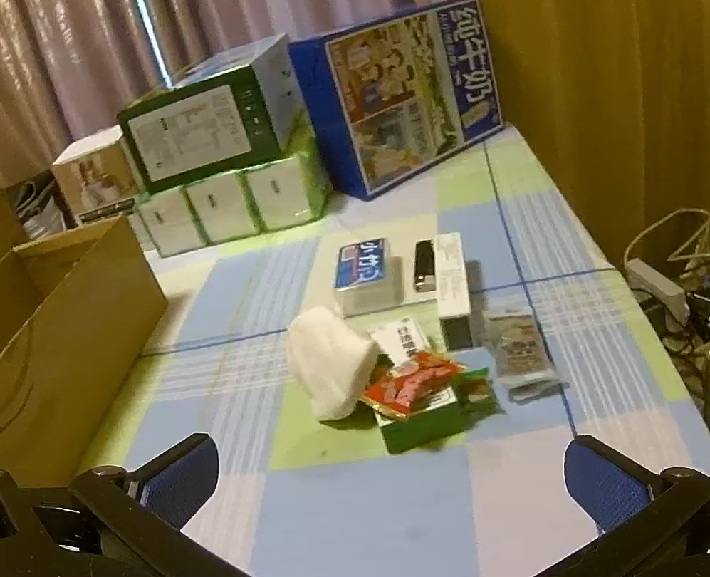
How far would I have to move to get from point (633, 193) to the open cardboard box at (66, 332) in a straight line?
approx 95.7 cm

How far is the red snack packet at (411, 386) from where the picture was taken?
The camera is 35.3 cm from the red snack packet at (411, 386).

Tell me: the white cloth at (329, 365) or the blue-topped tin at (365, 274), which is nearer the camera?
The white cloth is closest.

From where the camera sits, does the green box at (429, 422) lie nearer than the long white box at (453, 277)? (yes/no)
Yes

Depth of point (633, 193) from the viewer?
Roughly 91.7 cm.

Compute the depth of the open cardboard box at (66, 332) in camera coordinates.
45.3 cm.

